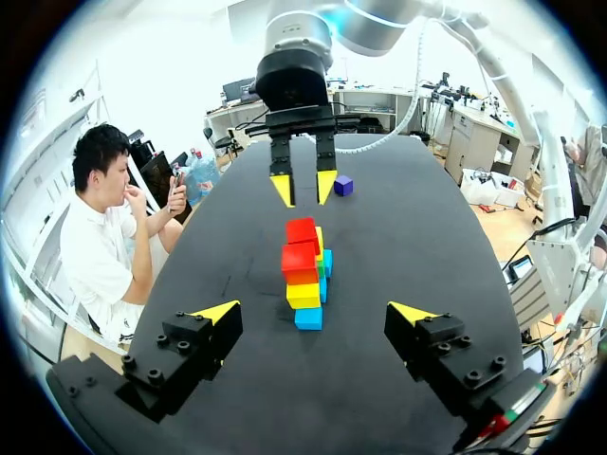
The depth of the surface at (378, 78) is 204 cm.
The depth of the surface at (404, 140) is 63 cm.
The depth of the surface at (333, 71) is 211 cm.
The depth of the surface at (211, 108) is 232 cm.
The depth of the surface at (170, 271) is 33 cm.
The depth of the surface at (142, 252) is 48 cm.
